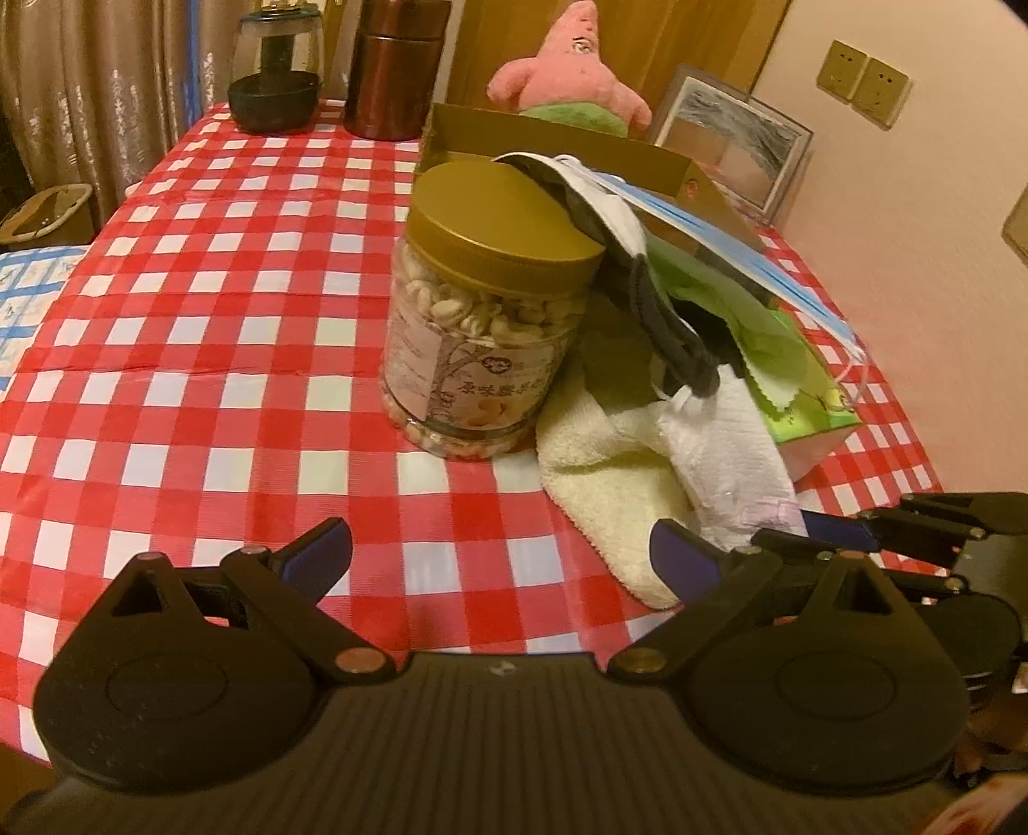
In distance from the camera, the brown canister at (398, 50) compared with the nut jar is farther.
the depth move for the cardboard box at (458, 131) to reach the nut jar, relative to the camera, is closer
